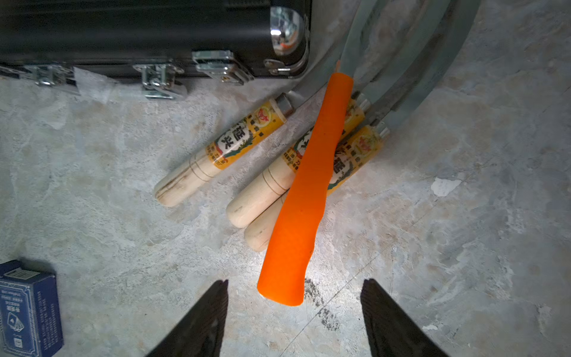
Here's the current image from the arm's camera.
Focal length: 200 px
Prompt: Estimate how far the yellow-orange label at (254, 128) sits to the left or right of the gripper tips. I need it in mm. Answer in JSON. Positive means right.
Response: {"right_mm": -29}

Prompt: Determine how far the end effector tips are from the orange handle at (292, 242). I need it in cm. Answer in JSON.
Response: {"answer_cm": 3.8}

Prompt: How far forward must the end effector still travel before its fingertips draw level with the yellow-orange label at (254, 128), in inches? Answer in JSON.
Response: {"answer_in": 3.5}

